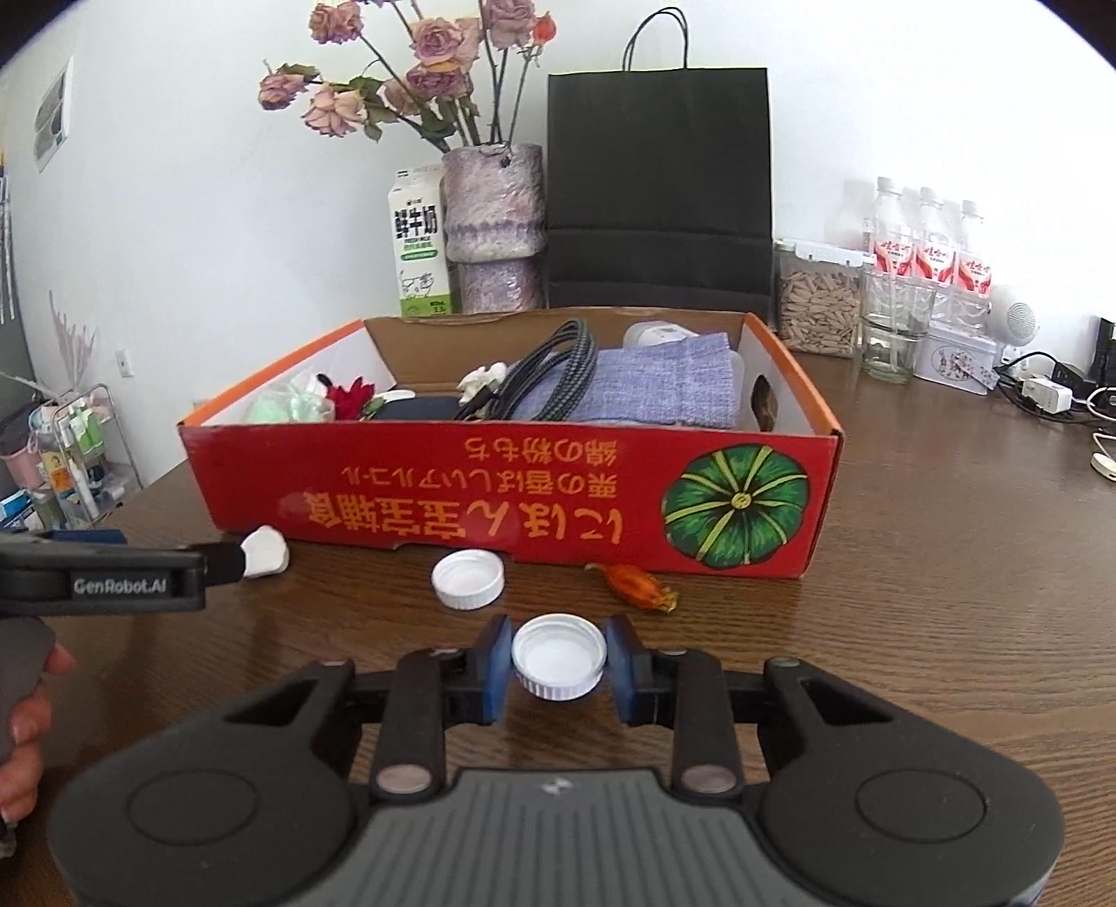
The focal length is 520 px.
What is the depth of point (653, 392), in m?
0.245
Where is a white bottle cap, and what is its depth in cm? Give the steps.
Location: (466, 580)
Edge pixels: (431, 579), (503, 579)
Size in pixels = 503 - 431 = 72 px
Physical size: about 3.1 cm
Distance from the camera = focal length * physical size / size in pixels = 520 * 3.1 / 72 = 22.4 cm
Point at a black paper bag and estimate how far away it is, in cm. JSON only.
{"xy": [660, 162], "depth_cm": 46.5}
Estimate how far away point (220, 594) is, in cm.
22.0
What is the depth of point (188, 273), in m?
0.859
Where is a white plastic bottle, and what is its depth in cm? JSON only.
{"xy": [893, 237], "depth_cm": 45.7}
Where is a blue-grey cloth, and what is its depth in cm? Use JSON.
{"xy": [680, 382], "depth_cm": 24.9}
